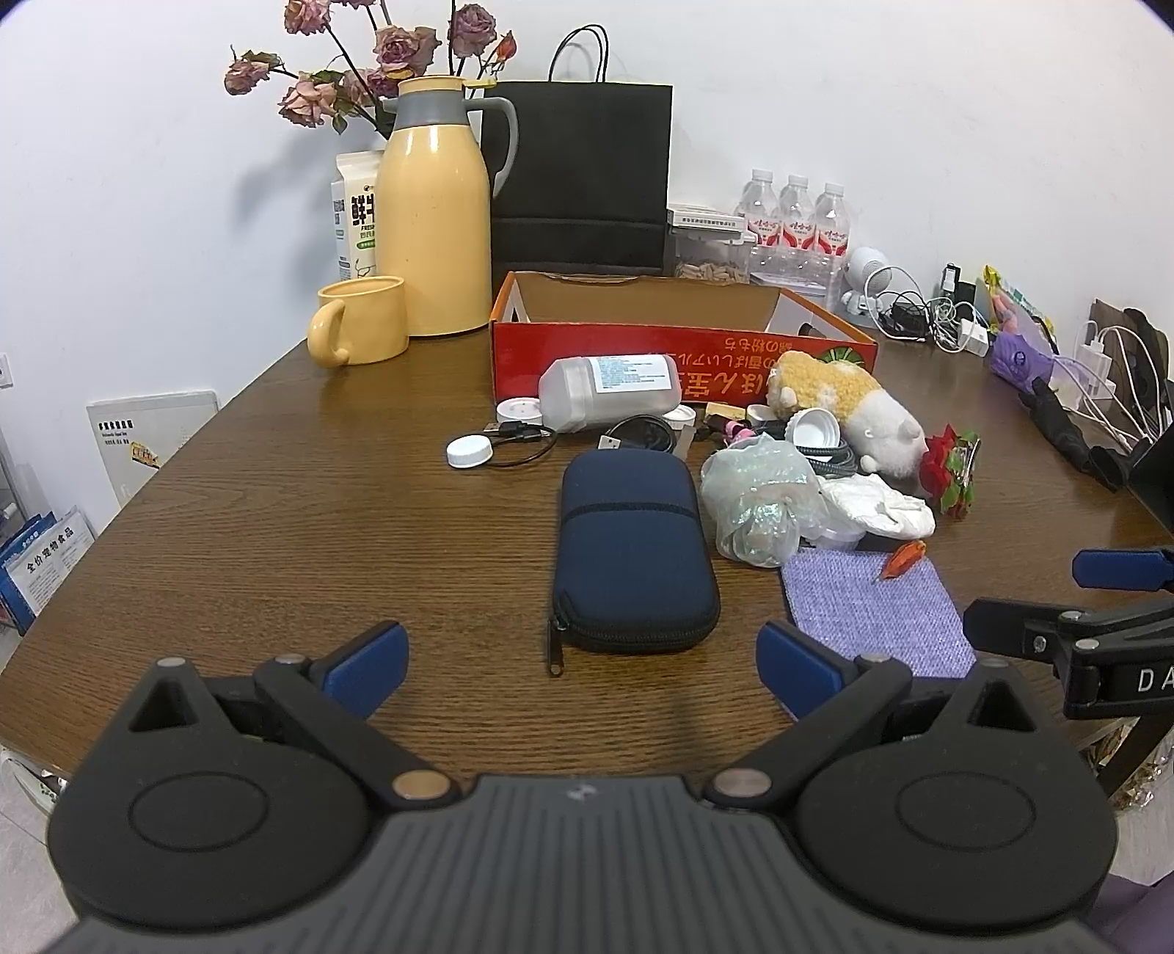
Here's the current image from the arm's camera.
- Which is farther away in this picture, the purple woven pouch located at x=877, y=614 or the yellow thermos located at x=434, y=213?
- The yellow thermos
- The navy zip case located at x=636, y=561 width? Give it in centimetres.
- 7.1 centimetres
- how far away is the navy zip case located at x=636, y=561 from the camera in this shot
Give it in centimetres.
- 24.0 centimetres
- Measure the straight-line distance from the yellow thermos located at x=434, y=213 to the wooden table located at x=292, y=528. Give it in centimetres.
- 40.2 centimetres
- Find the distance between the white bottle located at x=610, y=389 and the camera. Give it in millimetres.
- 348 millimetres
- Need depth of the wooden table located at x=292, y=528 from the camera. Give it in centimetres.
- 28.9 centimetres
